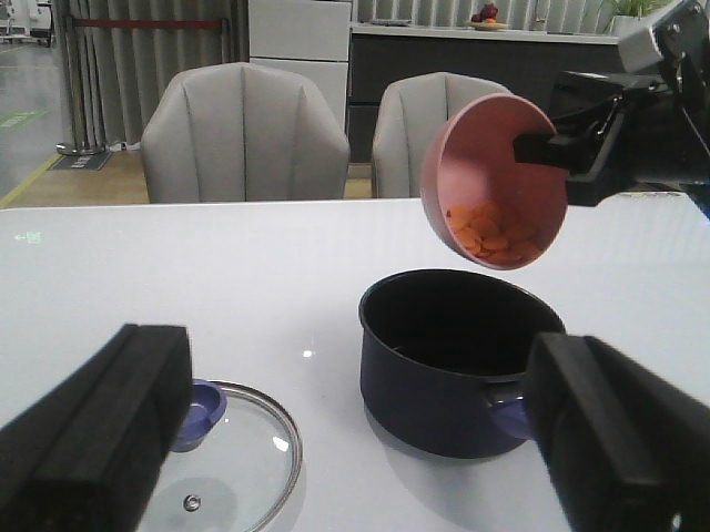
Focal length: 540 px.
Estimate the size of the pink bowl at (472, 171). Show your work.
True size: about 12.8 cm
Edges: (470, 103), (518, 266)
Size in pixels = sqrt((518 - 470)^2 + (266 - 103)^2) = 170 px
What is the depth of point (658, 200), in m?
1.063
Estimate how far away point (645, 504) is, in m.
0.072
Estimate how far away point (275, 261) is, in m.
0.738
